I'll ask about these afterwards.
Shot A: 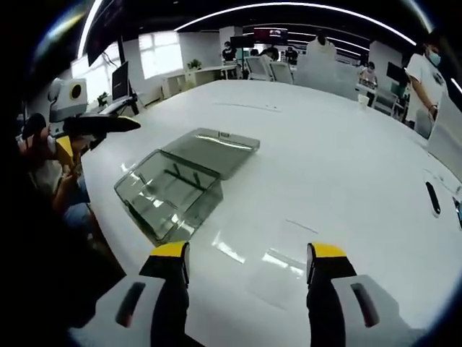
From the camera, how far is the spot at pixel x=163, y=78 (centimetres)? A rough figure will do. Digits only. 358
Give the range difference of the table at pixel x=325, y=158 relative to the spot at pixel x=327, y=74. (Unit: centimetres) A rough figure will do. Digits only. -49
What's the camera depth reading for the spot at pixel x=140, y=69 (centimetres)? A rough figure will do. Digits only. 297
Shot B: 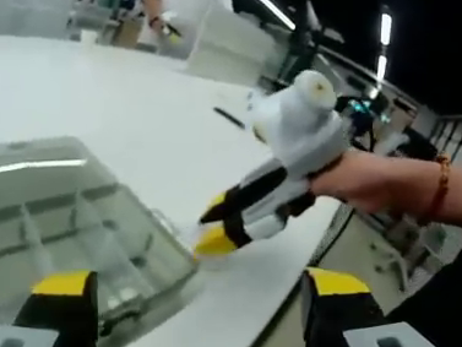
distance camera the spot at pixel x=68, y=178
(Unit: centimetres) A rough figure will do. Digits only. 24
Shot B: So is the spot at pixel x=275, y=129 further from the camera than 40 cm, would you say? No.
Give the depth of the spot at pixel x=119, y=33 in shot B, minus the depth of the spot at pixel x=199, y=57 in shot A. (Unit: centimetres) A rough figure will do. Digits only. -85
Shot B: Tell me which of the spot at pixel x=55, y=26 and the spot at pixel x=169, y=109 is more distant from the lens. spot at pixel x=55, y=26
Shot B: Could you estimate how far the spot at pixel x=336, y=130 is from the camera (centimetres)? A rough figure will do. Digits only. 20
